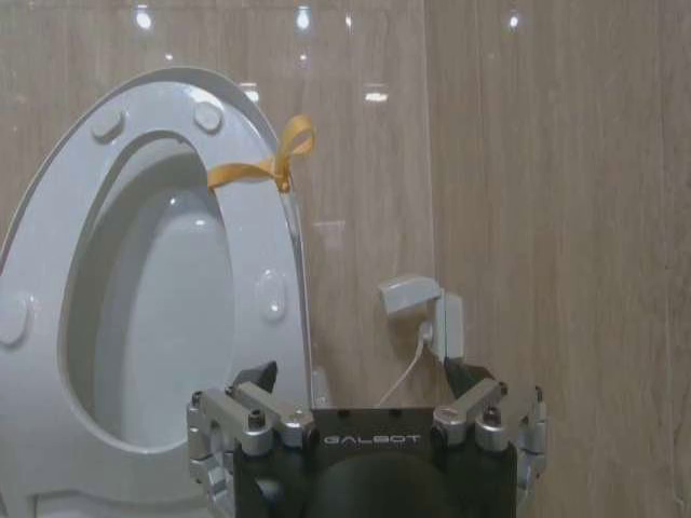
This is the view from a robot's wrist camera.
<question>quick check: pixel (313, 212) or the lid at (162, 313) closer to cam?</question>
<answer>lid at (162, 313)</answer>
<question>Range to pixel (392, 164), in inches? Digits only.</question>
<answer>30.7</answer>
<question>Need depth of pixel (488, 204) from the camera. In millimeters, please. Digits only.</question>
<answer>587</answer>
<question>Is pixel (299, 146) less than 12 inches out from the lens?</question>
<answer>No.</answer>
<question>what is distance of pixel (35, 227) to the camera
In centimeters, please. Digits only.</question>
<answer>42.4</answer>
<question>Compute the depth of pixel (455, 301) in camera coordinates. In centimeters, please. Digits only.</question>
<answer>67.9</answer>
